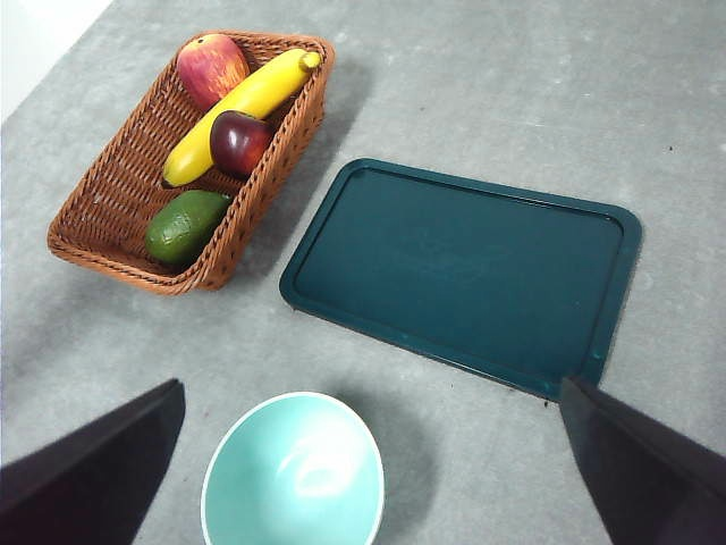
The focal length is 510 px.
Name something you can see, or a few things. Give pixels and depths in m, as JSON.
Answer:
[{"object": "brown wicker basket", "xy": [96, 221], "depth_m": 0.506}, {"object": "avocado", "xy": [184, 225], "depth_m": 0.443}, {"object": "plum", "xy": [239, 141], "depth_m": 0.464}, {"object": "dark teal tray", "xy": [459, 274], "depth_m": 0.415}]

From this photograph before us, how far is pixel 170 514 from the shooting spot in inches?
15.34

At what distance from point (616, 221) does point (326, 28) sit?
0.416 m

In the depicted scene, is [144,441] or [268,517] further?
[268,517]

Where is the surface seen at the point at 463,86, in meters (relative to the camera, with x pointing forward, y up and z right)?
(0.515, 0.185, 0.092)

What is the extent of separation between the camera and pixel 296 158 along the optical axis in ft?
1.693

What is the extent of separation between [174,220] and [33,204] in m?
0.283

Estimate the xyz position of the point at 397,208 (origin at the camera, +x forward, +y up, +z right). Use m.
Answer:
(0.462, 0.057, 0.023)

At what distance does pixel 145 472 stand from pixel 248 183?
0.356 metres

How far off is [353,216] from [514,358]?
0.634 feet

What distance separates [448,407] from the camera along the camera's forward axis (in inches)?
14.63

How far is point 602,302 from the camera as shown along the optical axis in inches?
14.64

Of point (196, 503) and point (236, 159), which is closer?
point (196, 503)

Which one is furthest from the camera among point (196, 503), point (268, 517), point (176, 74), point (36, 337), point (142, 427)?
point (176, 74)

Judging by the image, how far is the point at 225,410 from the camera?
418 millimetres

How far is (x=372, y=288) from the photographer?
0.430m

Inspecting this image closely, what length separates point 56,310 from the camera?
51.8 cm

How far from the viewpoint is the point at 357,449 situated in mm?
355
